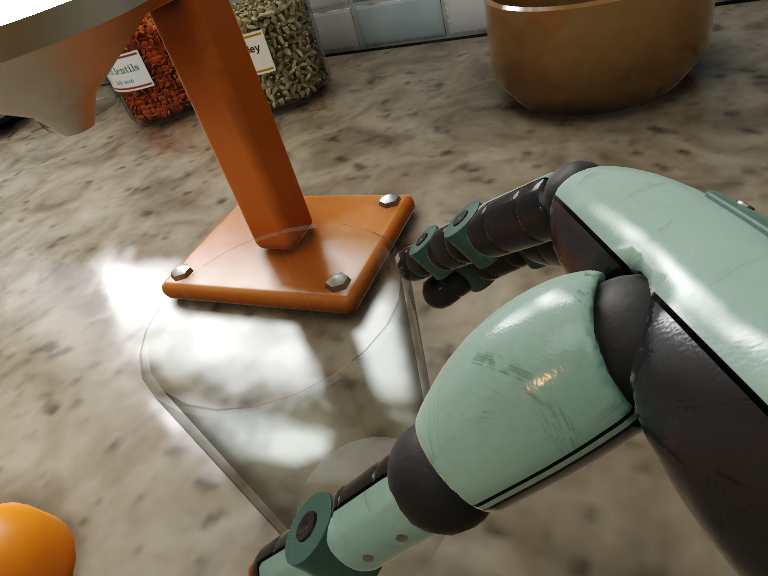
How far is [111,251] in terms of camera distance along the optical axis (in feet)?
1.34

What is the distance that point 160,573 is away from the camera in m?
0.21

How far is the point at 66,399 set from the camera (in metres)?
0.29

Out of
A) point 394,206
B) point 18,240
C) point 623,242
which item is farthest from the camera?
point 18,240

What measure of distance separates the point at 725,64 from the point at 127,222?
17.84 inches

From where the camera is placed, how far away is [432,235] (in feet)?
0.55

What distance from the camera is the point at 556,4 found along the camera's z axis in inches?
18.37

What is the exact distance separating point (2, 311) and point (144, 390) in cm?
16.9

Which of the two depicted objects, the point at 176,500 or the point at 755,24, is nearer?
the point at 176,500

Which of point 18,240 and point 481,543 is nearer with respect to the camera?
point 481,543

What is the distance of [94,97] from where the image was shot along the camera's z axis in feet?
0.69

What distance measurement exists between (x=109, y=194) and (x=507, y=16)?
0.35 m

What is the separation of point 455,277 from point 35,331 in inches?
11.54

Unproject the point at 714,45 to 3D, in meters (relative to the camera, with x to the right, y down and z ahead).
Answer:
(0.249, -0.183, 0.432)

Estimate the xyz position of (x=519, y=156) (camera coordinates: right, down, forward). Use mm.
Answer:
(89, -86, 374)

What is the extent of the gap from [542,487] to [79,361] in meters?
0.30

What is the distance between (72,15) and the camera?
161 mm

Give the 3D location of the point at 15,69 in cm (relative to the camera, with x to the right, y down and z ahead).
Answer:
(-10.4, -6.2, 16.2)

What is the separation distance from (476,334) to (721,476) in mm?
37

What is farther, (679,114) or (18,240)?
(18,240)

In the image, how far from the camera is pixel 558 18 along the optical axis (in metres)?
0.35

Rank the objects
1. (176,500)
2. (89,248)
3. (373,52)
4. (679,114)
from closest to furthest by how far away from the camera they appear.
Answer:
(176,500)
(679,114)
(89,248)
(373,52)

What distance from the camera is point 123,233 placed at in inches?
16.84
